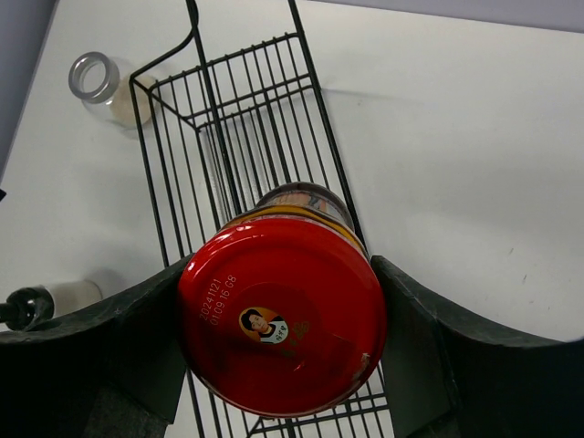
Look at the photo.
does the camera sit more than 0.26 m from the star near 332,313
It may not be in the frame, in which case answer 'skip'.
skip
Point to the red-lidded jar. It may not be in the frame, in which case answer 'skip'.
281,329
The spot at pixel 344,358 or the spot at pixel 90,136, which one's closer?
The spot at pixel 344,358
